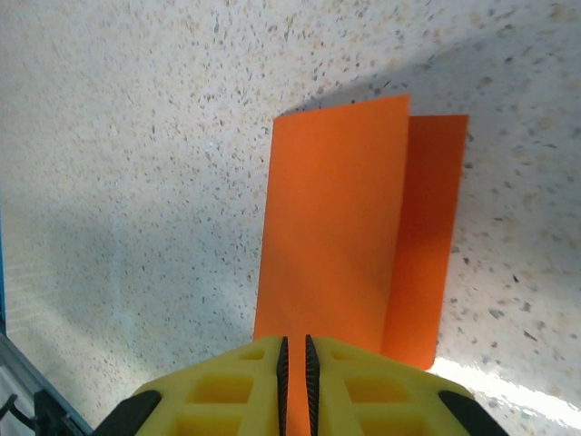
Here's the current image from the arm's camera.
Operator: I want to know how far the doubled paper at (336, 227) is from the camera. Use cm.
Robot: 16.2
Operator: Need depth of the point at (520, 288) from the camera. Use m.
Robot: 0.123
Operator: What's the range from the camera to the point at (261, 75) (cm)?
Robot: 18.7
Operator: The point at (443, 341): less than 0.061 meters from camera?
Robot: nope
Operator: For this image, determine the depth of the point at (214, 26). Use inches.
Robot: 8.1
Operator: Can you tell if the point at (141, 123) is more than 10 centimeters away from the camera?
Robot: yep
